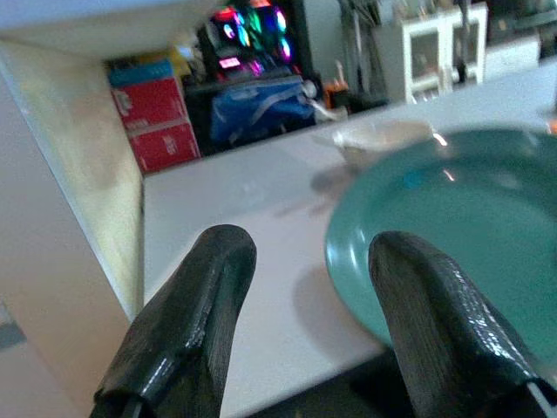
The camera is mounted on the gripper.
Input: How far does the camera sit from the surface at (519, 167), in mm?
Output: 298 mm from the camera.
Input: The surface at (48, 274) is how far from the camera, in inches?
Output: The depth is 11.3 in.
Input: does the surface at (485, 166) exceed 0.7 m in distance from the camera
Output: Nope.
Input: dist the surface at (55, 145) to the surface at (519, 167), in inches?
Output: Around 15.1 in.
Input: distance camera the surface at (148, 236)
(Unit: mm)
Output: The depth is 520 mm.
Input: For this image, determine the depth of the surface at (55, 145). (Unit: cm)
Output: 28.4 cm.
